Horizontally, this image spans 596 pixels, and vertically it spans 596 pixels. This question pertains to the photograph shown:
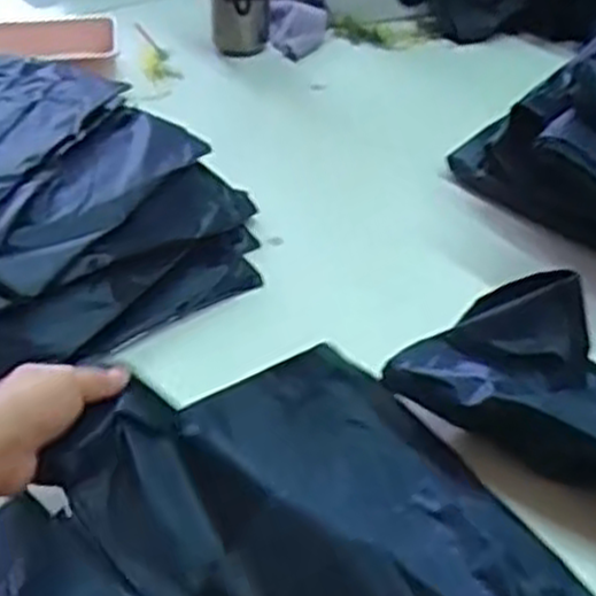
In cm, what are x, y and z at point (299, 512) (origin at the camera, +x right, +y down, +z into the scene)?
(0.1, 11.6, 48.1)

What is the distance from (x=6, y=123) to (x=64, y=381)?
0.393 m

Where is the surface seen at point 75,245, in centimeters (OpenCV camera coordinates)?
(-17.1, -4.0, 67.3)

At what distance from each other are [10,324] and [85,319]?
0.062 metres

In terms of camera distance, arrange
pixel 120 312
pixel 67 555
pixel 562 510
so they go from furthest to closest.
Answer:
pixel 120 312
pixel 562 510
pixel 67 555

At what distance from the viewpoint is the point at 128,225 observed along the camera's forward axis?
70.9cm

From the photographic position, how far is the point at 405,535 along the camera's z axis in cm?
57.2

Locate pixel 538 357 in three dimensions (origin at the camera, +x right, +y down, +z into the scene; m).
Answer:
(0.171, 0.043, 0.644)

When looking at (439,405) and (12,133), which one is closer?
(439,405)

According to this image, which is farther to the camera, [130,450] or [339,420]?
[339,420]

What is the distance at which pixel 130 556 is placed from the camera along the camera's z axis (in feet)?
1.655

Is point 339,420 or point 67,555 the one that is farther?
point 339,420

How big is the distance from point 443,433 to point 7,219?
1.205 feet

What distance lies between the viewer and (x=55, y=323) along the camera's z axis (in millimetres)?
657

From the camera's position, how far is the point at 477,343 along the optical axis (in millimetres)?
651

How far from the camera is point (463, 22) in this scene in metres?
1.269

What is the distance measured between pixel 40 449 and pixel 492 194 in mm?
553

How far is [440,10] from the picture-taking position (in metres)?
1.276

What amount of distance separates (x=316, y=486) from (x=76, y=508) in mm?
168

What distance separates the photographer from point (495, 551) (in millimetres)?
545

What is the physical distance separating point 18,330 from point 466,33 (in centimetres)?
86.9

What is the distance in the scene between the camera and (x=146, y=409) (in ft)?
1.823

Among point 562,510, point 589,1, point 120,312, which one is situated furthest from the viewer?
point 589,1
